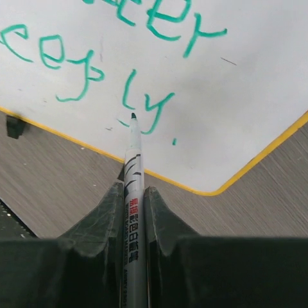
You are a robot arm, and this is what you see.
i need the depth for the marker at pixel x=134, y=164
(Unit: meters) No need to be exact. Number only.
0.15

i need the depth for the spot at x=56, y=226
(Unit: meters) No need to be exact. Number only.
0.36

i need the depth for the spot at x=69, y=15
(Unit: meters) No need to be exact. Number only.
0.19

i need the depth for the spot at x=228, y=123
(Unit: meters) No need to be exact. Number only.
0.23

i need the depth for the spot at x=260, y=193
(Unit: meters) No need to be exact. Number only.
0.36

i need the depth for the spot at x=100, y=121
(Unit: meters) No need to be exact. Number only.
0.28

